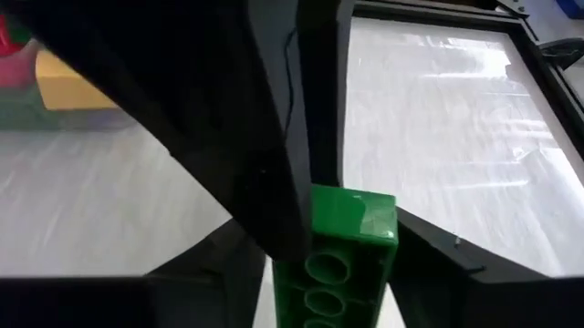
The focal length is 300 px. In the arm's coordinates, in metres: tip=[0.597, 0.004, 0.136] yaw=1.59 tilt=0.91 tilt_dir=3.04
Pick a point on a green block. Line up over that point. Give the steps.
Green block: pixel (329, 286)
Going straight down, the gripper lands at: (281, 277)
Gap right in the image ≈ -0.002 m
Gap up in the image ≈ -0.027 m
Image right, in the arm's axes = (cos(yaw), sin(yaw)) = (cos(1.59), sin(1.59)) = (-0.019, 1.000)
Image up, in the arm's axes = (-sin(yaw), cos(yaw)) = (-1.000, -0.019)
Move = gap right · image right + gap up · image up = -0.002 · (-0.019, 1.000) + (-0.027) · (-1.000, -0.019) = (0.027, -0.001) m
Goal = tip + move = (0.597, 0.004) + (0.027, -0.001) = (0.624, 0.003) m
Length of the move = √(0.027² + (-0.001)²) = 0.027 m
Lined up already (within 0.02 m)? 0.027 ≥ 0.02, so no
